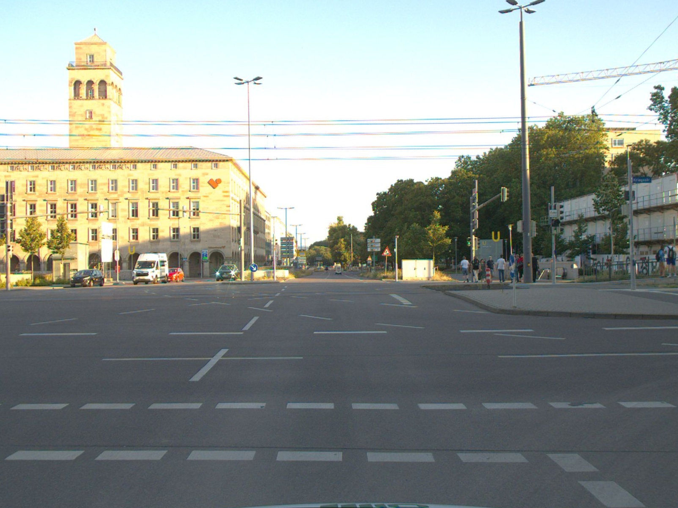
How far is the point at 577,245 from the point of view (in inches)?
2766

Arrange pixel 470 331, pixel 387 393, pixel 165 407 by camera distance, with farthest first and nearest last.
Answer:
1. pixel 470 331
2. pixel 387 393
3. pixel 165 407

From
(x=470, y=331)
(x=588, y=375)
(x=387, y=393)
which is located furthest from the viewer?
(x=470, y=331)

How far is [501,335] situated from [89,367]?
7.34m

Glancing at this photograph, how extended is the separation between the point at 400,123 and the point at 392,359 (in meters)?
18.4

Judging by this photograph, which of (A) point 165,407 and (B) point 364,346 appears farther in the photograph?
(B) point 364,346

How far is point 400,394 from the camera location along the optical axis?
7659 millimetres

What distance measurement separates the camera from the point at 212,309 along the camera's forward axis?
1963cm

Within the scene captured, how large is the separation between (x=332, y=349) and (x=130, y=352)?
3287 millimetres

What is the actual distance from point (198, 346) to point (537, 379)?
5.89 m

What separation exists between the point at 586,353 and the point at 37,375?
25.8 ft

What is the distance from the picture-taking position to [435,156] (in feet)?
99.2

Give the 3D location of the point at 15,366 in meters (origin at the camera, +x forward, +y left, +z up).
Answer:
(9.67, 4.57, -1.52)

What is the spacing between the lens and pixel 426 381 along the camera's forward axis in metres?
8.43

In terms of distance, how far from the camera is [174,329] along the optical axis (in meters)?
14.5

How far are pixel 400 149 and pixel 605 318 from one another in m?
13.7

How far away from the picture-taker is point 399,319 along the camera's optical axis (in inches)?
634

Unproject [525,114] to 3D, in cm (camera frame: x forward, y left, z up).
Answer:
(3722, -1016, 724)

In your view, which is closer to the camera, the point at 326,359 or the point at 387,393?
the point at 387,393

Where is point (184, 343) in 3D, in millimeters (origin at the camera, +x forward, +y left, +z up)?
(12166, 2756, -1524)

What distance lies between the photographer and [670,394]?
24.6ft

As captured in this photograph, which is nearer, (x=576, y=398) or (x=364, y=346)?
(x=576, y=398)

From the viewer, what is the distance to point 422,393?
7.67 m
